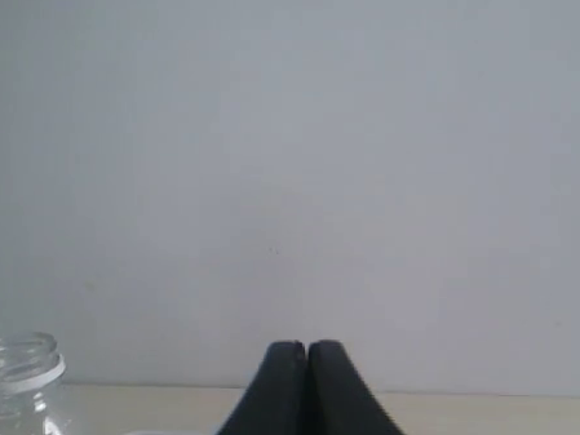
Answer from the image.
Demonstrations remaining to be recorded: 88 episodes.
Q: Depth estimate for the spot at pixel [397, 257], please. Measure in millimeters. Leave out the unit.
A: 692
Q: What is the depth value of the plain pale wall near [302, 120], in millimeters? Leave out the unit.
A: 673
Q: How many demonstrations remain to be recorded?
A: There are 88 episodes remaining to be recorded.
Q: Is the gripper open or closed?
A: The gripper appears to be closed or very nearly closed.
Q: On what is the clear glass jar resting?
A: The clear glass jar is on the light-coloured tabletop.
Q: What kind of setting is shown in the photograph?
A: A light-coloured tabletop before a pale wall.
